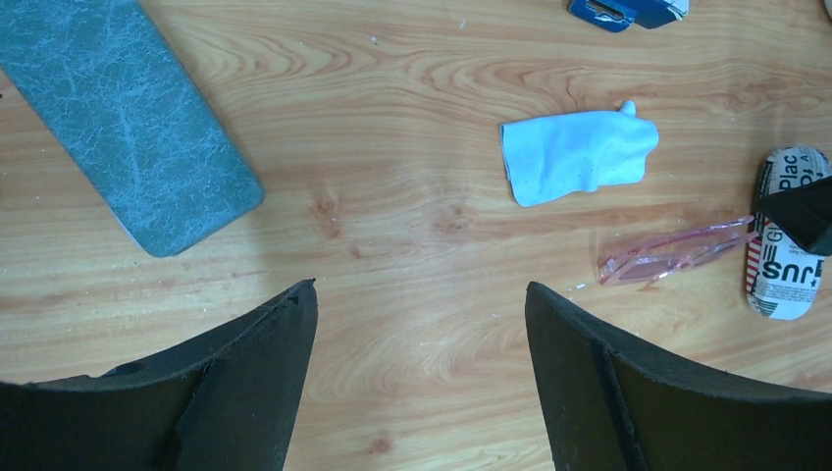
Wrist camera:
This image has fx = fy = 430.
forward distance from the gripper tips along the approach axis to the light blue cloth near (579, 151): 17.1 centimetres
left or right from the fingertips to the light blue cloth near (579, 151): Right
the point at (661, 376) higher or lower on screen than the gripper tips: Lower
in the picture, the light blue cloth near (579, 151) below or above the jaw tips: Above
